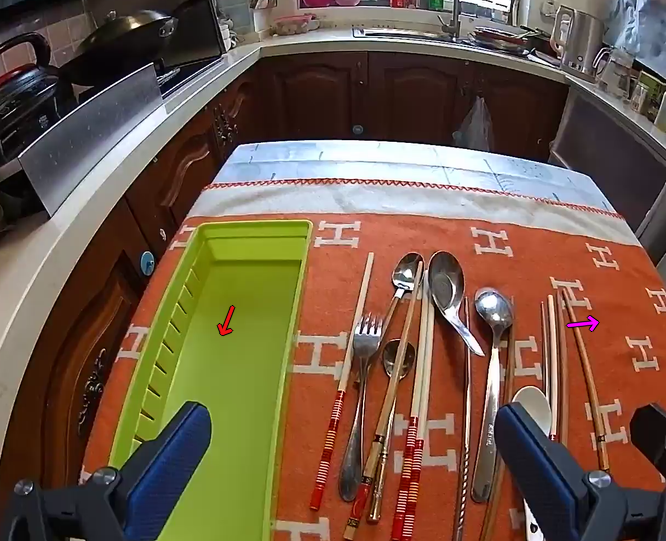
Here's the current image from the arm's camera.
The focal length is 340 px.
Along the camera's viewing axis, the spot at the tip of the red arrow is 28.2 cm out.
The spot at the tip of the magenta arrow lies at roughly 27.2 cm from the camera.
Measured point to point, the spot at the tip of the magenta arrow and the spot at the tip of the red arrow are 37.5 cm apart.
